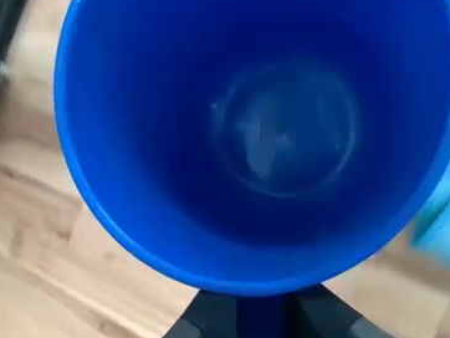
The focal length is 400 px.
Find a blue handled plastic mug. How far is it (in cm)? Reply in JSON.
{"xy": [261, 106], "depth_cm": 14.9}
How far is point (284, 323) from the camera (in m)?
0.094
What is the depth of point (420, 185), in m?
0.072
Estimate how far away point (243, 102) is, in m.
0.150
